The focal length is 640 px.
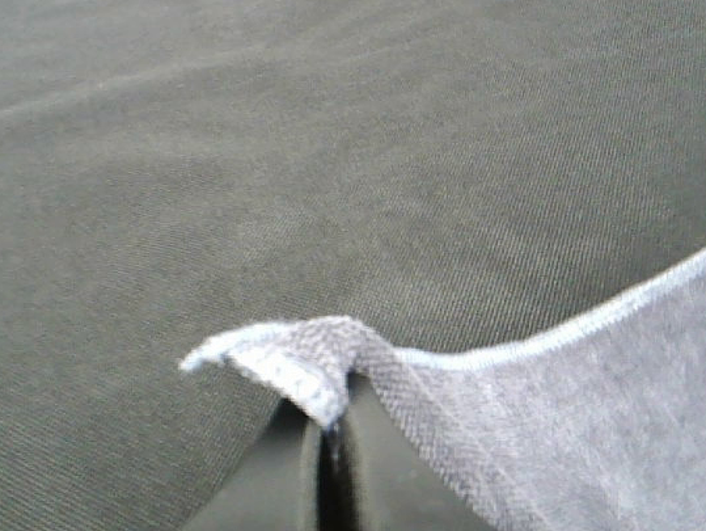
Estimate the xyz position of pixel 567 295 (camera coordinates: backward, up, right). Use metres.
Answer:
(-0.252, -0.011, 0.082)

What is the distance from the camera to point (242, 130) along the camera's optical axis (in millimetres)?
345

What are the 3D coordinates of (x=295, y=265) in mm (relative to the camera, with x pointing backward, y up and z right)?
(-271, 0, -24)

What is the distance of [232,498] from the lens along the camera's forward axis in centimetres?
7.7

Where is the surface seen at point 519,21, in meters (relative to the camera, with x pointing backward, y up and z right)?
(-0.402, 0.150, 0.102)

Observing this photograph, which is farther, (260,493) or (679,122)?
(679,122)

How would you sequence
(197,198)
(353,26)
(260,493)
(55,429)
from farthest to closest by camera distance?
1. (353,26)
2. (197,198)
3. (55,429)
4. (260,493)

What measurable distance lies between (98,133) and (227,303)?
0.155 meters

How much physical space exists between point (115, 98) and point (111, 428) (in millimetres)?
220

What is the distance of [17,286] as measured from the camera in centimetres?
27.5

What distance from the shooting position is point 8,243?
29.4cm

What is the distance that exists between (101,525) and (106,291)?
0.099 meters

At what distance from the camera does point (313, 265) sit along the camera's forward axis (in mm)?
270

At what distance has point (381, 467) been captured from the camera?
0.085 metres

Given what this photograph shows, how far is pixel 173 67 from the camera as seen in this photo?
1.291ft

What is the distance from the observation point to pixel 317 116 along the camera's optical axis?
0.349m

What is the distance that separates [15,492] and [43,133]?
8.44 inches

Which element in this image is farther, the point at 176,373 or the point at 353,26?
the point at 353,26

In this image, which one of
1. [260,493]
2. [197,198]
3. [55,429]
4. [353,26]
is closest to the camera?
[260,493]

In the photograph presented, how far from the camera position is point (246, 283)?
0.265 metres

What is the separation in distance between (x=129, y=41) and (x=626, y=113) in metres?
0.311

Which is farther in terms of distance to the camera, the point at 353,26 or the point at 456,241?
the point at 353,26
